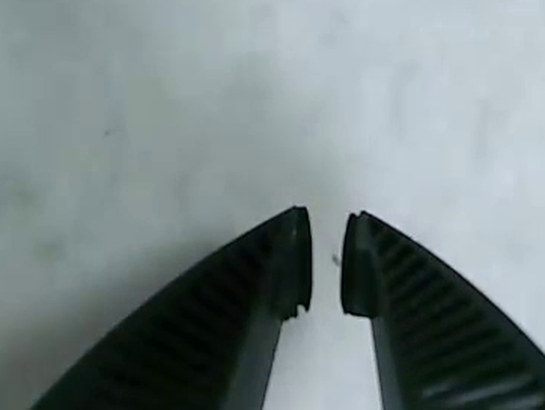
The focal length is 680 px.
The spot at pixel (115, 112) appears at a camera distance of 15 cm.
The spot at pixel (319, 234) appears at a camera distance of 15 cm.
The spot at pixel (262, 246) appears at a camera distance of 13 cm.
The spot at pixel (425, 166) appears at a camera distance of 15 cm.
The spot at pixel (514, 335) appears at a camera distance of 10 cm.
The spot at pixel (285, 83) appears at a camera distance of 15 cm.
From the lens, the spot at pixel (73, 149) is about 15 cm away.
The spot at pixel (115, 112) and the spot at pixel (514, 335) are 9 cm apart.
